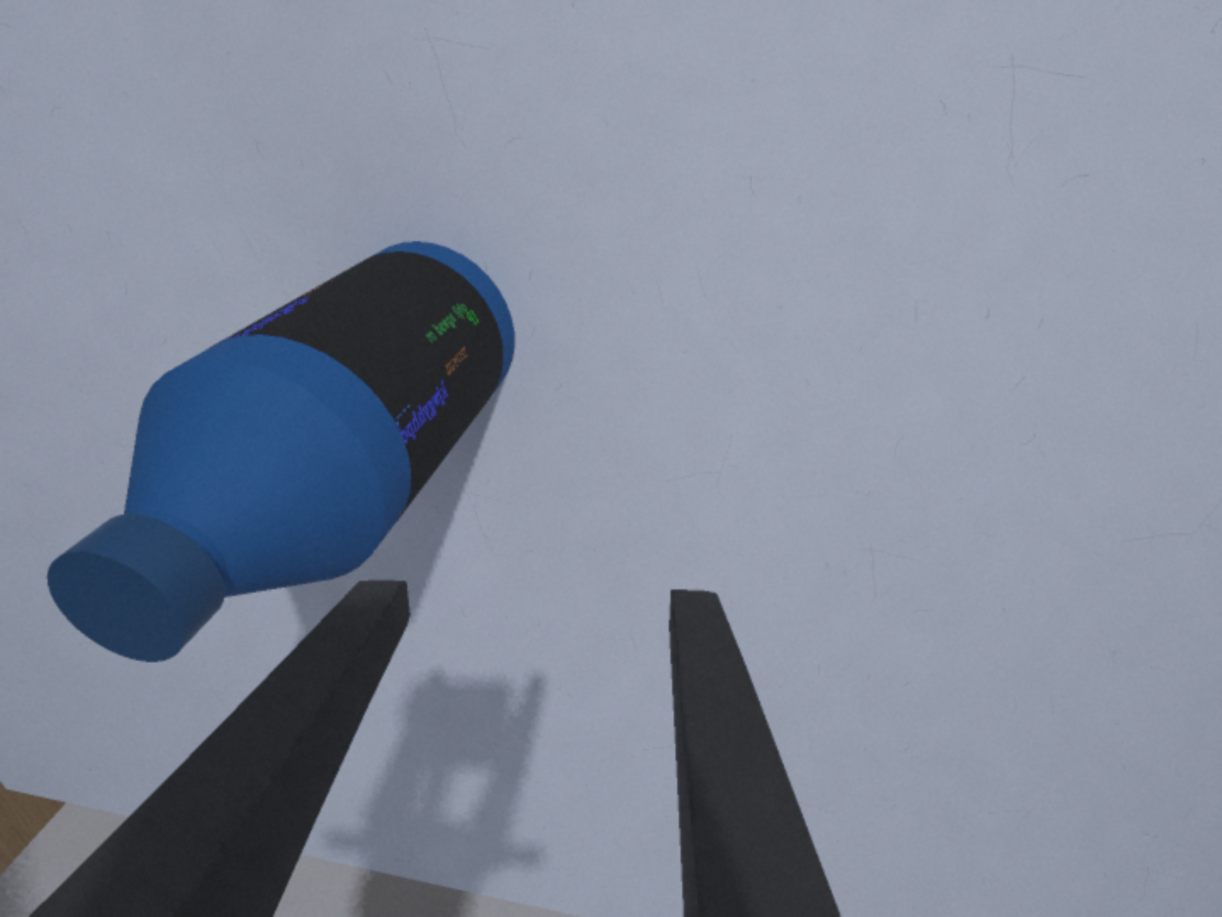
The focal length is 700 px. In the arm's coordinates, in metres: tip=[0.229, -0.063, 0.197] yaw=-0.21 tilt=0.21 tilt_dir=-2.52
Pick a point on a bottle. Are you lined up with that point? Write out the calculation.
Bottle: pixel (289, 447)
Going straight down, the gripper lands at: (669, 274)
Error right in the image ≈ -0.075 m
Error up in the image ≈ -0.009 m
Image right, in the arm's axes = (cos(yaw), sin(yaw)) = (cos(-0.21), sin(-0.21)) = (0.978, -0.208)
Image up, in the arm's axes = (-sin(yaw), cos(yaw)) = (0.208, 0.978)
Move = error right · image right + error up · image up = -0.075 · (0.978, -0.208) + (-0.009) · (0.208, 0.978) = (-0.075, 0.007) m
Target = tip + move = (0.229, -0.063) + (-0.075, 0.007) = (0.154, -0.056) m
Length of the move = √((-0.075)² + 0.007²) = 0.075 m
Lined up (within 0.02 m)? 0.075 ≥ 0.02, so no
